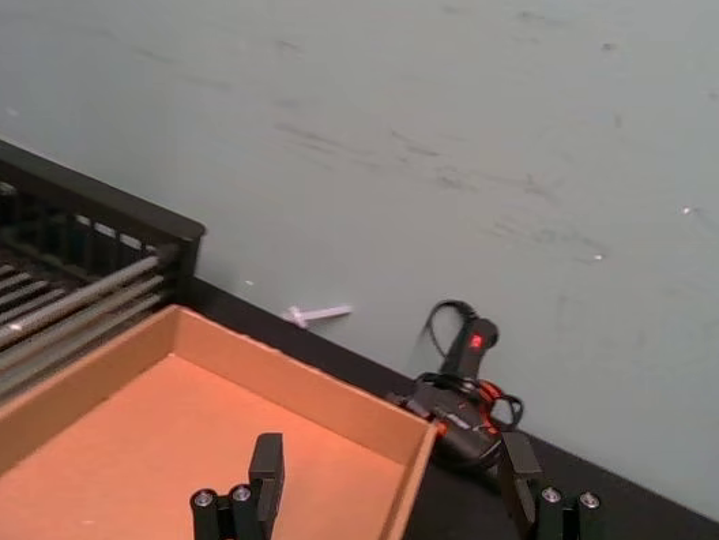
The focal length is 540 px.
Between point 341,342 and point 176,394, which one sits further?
point 341,342

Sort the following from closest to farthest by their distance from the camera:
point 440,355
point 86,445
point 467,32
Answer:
point 86,445
point 467,32
point 440,355

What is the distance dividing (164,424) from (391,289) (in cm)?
20.2

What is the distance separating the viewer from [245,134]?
0.45 m

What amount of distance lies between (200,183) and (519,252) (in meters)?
0.28

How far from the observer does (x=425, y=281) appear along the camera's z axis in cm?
43.1

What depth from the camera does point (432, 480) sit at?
13.76 inches

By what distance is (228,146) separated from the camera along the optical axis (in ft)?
1.52

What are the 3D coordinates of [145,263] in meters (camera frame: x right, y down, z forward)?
(-0.136, -0.004, 0.344)

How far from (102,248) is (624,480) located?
0.44m

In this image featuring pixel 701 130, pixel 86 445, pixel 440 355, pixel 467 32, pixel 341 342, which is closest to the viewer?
pixel 86 445

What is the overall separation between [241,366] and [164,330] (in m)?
0.06

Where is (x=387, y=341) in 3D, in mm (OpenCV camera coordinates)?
(24, 62, 461)

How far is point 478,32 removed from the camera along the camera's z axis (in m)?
0.36

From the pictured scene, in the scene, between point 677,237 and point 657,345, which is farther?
point 657,345

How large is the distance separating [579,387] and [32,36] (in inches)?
22.58

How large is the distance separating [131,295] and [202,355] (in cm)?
7.1

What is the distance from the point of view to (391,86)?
1.297 ft

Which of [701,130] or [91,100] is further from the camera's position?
[91,100]

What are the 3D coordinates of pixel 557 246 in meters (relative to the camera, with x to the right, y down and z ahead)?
(0.143, -0.017, 0.384)

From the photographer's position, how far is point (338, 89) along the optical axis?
41.1cm

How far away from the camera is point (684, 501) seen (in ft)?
1.33

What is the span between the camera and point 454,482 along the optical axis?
1.160 feet
